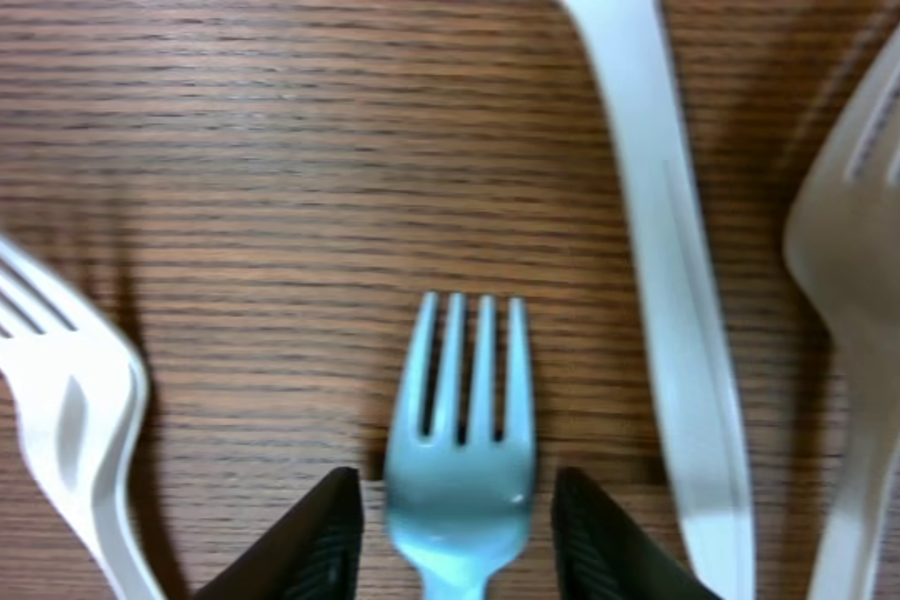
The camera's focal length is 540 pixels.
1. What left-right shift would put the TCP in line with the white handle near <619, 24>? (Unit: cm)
2.3 cm right, roughly.
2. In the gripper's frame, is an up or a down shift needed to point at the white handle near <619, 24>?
It's up in the gripper's frame.
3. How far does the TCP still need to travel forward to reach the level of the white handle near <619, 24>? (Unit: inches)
Roughly 0.6 in ahead of the tips.
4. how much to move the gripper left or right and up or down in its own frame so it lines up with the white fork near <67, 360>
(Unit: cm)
The gripper should go 6.9 cm left and 2.1 cm up.
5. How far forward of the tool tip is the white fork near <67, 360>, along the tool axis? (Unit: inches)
The white fork near <67, 360>: 0.4 in.
